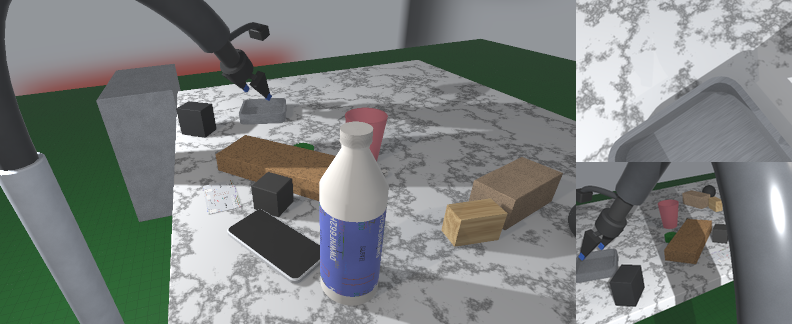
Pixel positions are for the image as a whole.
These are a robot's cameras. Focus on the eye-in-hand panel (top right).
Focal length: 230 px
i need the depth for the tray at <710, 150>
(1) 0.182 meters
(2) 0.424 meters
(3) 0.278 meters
(1)
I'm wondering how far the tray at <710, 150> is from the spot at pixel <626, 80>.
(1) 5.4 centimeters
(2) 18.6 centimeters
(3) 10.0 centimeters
(3)
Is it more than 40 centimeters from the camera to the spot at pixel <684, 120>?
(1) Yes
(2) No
(2)
